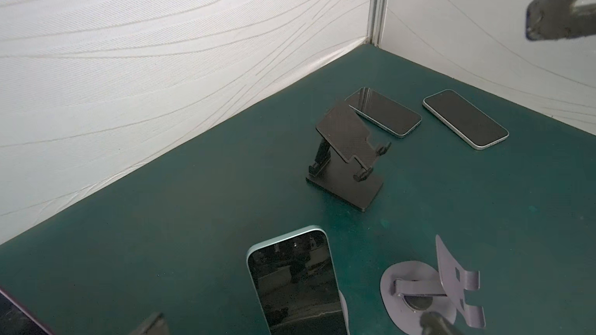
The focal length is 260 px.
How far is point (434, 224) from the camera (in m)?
0.376
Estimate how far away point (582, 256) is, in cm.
32.8
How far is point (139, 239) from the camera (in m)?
0.414
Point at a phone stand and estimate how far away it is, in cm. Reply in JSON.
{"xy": [343, 176], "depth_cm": 43.9}
